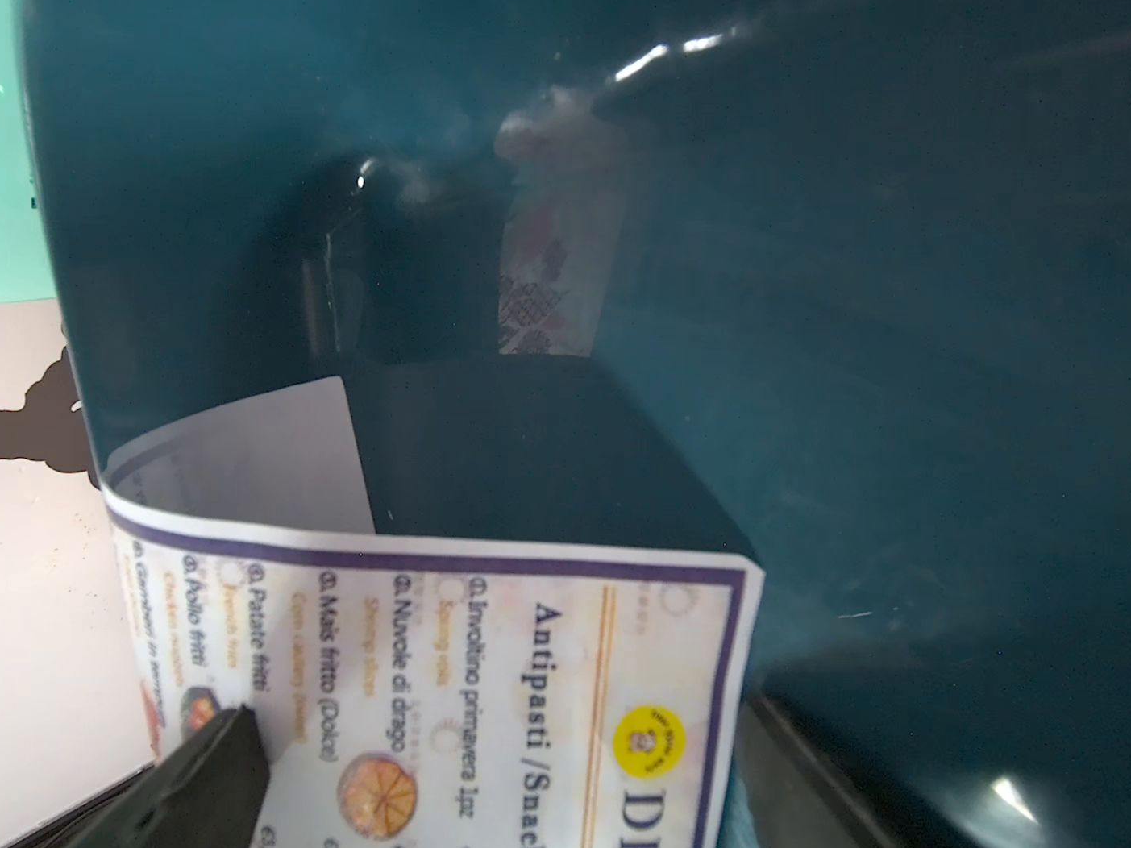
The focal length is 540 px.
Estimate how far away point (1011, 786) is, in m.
0.070
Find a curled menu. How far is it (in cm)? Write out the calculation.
Position in the image: (491, 695)
Opposite edges: (135, 653), (746, 653)
Apparent size = 746 − 135 = 611 px
Physical size ≈ 11.3 cm
Depth = focal length × physical size ÷ apparent size = 540 × 11.3 ÷ 611 = 10.0 cm
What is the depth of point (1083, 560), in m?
0.061
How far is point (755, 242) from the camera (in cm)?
7.8
